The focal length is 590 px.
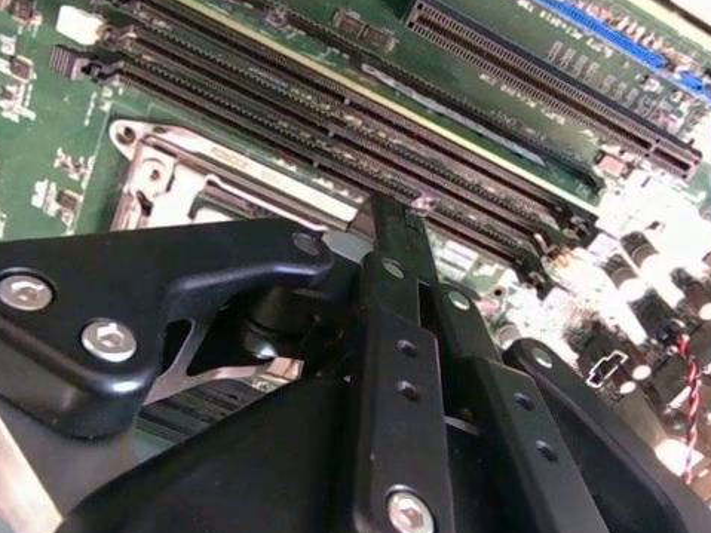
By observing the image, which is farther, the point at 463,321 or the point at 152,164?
the point at 152,164

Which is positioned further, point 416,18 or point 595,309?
point 595,309

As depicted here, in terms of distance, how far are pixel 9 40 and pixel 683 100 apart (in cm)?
18.7

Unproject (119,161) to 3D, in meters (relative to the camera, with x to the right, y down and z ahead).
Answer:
(-0.071, -0.032, 0.175)

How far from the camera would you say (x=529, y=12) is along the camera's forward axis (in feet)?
0.50

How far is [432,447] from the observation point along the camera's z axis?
74mm

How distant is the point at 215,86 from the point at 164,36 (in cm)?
1.9

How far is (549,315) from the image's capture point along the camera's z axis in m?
0.20

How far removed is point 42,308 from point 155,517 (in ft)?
0.10

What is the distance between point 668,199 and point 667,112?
0.03 meters

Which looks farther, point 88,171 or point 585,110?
point 88,171

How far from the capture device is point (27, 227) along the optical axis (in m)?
0.19

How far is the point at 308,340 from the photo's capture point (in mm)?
111

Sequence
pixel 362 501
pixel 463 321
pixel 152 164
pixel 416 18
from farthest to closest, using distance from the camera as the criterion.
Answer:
pixel 152 164 > pixel 416 18 > pixel 463 321 > pixel 362 501

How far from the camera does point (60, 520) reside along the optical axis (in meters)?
0.06

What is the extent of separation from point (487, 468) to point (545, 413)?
1.4 centimetres

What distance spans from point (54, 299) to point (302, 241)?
0.05 meters

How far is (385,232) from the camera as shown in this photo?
137 millimetres

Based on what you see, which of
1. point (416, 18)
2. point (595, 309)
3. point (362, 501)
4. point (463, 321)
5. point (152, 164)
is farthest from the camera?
point (595, 309)

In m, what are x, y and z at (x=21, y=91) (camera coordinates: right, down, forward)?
(-0.096, -0.050, 0.166)

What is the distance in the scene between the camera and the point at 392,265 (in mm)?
122

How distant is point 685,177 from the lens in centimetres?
16.3

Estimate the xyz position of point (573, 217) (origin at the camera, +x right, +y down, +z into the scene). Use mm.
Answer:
(61, -14, 164)
